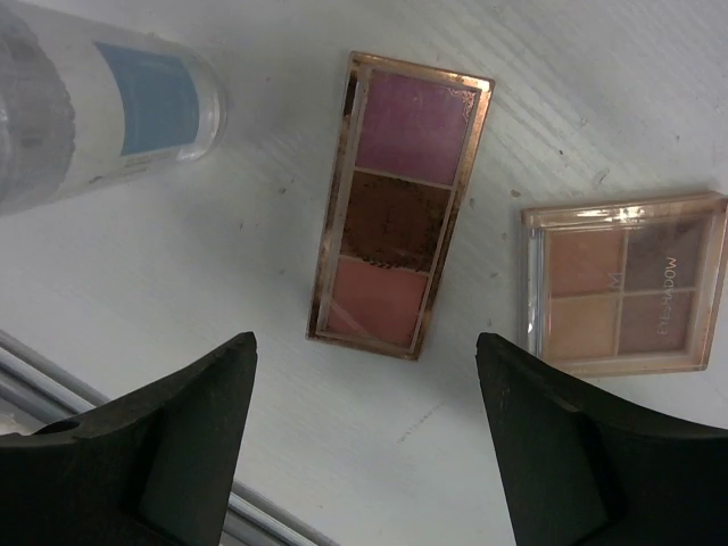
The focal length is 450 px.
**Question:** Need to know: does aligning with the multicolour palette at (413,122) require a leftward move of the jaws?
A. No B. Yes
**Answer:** A. No

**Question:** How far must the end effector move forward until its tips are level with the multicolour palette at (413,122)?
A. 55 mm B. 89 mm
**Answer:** A. 55 mm

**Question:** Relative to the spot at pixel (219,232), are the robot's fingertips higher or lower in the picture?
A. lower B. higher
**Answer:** A. lower

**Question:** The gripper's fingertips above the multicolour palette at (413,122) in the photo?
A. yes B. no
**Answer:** B. no

